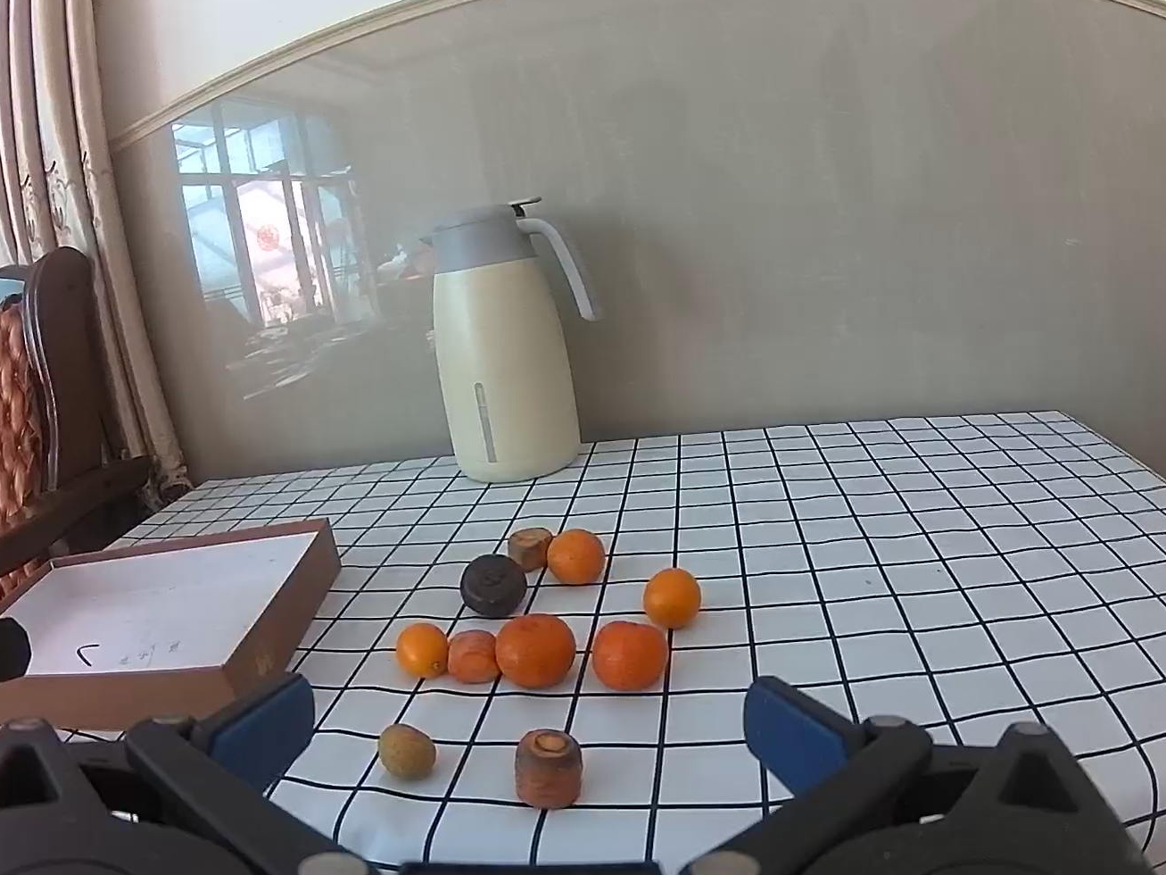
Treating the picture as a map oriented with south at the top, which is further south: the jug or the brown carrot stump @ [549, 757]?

the jug

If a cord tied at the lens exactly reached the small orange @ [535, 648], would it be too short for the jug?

yes

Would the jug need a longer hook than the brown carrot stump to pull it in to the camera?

yes

